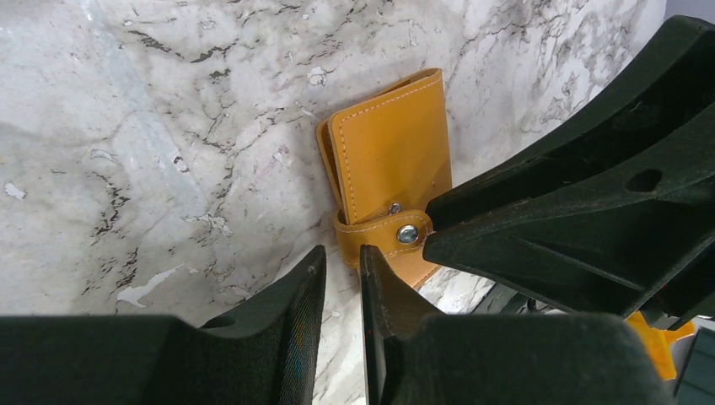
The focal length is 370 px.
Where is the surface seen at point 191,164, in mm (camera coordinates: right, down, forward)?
(-56, -14, 120)

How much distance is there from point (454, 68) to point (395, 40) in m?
0.05

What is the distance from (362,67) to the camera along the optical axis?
0.16 meters

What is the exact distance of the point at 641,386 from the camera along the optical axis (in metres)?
0.03

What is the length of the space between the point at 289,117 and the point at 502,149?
0.18 m

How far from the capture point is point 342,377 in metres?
0.20

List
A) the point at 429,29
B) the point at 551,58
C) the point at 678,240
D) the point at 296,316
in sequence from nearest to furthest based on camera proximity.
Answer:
the point at 296,316, the point at 678,240, the point at 429,29, the point at 551,58

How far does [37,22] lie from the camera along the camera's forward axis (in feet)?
0.29

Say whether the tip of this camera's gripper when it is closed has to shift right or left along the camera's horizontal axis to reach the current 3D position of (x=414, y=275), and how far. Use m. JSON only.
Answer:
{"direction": "right", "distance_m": 0.033}

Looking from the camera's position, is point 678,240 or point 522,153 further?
point 522,153

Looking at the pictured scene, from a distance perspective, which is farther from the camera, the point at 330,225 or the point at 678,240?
the point at 330,225

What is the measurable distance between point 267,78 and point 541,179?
11.5cm

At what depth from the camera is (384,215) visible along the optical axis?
0.530 ft

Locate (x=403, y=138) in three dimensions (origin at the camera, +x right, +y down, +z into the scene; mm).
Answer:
(18, -30, 159)

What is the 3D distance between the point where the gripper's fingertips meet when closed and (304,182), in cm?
3.3

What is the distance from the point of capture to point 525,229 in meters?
0.14

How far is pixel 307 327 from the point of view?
0.09 meters

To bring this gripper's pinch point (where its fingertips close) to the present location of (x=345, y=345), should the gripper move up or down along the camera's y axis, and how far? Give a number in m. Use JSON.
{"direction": "down", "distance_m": 0.057}

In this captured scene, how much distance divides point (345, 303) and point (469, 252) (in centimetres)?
7.2

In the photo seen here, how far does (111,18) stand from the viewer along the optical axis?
0.316 feet

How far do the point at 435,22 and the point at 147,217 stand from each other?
6.12 inches

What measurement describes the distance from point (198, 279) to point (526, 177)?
135 millimetres

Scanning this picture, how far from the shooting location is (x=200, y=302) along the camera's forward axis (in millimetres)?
134

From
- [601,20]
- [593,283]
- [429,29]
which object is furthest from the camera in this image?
[601,20]

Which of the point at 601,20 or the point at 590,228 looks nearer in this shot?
the point at 590,228

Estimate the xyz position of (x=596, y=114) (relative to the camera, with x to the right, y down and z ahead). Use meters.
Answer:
(0.091, -0.036, 0.140)

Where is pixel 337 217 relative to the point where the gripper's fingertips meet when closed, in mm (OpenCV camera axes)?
(-3, -14, 10)
